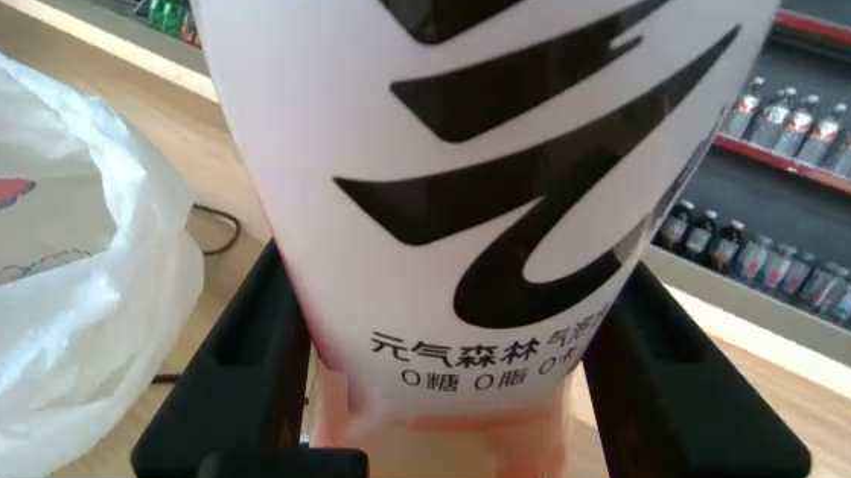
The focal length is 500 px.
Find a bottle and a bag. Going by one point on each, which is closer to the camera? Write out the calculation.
Bottle: pixel (800, 119), depth ≈ 146.4 cm
Bag: pixel (52, 186), depth ≈ 37.8 cm
Compare the depths: 37.8 < 146.4
Answer: bag
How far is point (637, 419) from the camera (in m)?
0.08
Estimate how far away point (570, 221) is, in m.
0.06
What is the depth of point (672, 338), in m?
0.09
